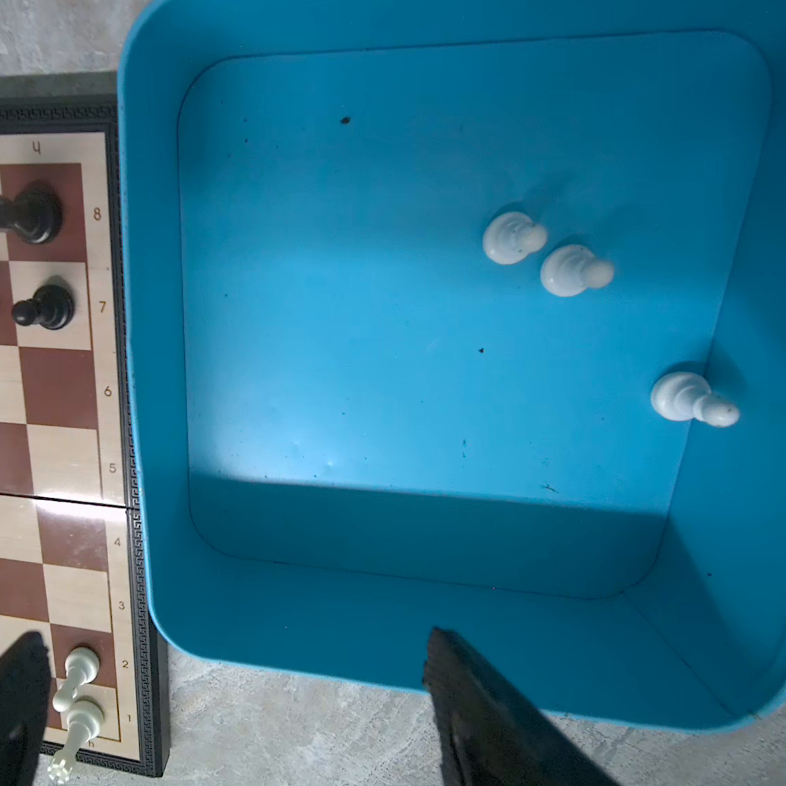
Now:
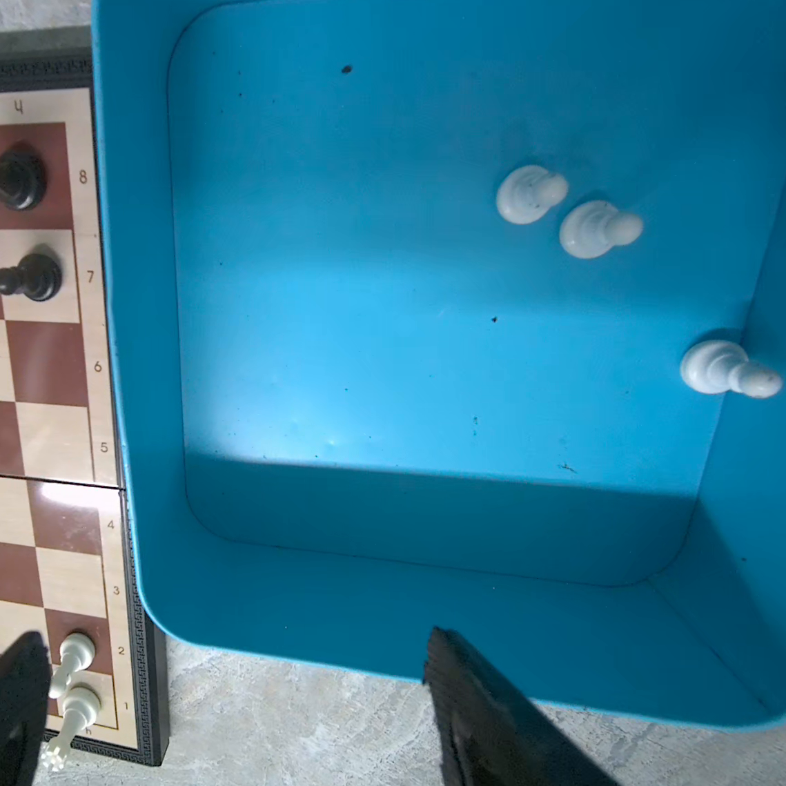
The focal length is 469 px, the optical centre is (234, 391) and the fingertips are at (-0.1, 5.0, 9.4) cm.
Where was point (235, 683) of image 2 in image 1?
[235, 694]
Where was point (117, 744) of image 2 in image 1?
[120, 756]
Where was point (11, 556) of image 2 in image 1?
[18, 572]
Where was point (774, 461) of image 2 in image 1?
[735, 484]
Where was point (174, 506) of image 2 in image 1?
[180, 521]
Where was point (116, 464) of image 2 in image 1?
[124, 484]
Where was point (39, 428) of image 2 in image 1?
[49, 449]
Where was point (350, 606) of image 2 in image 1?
[346, 619]
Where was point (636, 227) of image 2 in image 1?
[609, 273]
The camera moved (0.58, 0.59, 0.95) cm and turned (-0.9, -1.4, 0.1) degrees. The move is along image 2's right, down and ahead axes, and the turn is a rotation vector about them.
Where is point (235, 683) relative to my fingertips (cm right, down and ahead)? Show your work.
Same point in image 1: (235, 694)
Lens distortion: small
Corrected for the turn = (235, 694) rotated by (0.9, 1.4, -0.1) degrees = (247, 684)
Shift in x = 247 − 235 = 12 px
Pixels from centre = 247 − 234 = 13 px
Depth = (focal length × move right − pixels from centre × move ahead) / shift = (469 × 0.58 − 13 × 0.95) / 12 = (272.02 − 12.35) / 12 = 259.67 / 12 = 21.6 cm
Right of the camera ≈ 0.0 cm
Down from the camera ≈ 12.6 cm
From the fingertips = (right, down, depth) − fingertips = (0.0, 12.6, 21.6) − (-0.1, 5.0, 9.4) = (0.1, 7.6, 12.2) cm
Is that point where the fingertips would close? no
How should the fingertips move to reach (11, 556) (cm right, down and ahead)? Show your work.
Same point in image 1: (18, 572)
Lens distortion: small
Corrected for the turn = (18, 572) rotated by (0.9, 1.4, -0.1) degrees = (33, 562)
Shift in x = 33 − 11 = 22 px
Pixels from centre = 33 − 234 = -201 px
Depth = (focal length × move right − pixels from centre × move ahead) / shift = (469 × 0.58 − (-201) × 0.95) / 22 = (272.02 − (-190.95)) / 22 = 462.97 / 22 = 21.0 cm
Right of the camera ≈ -10.1 cm
Down from the camera ≈ 7.0 cm
From the fingertips = (right, down, depth) − fingertips = (-10.1, 7.0, 21.0) − (-0.1, 5.0, 9.4) = (-10.0, 2.0, 11.6) cm
Is that point where the fingertips would close? no
